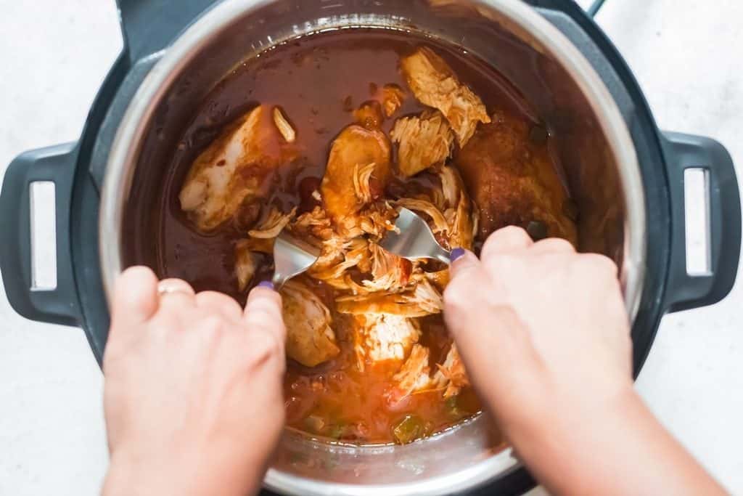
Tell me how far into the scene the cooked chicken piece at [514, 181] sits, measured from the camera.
20.2 inches
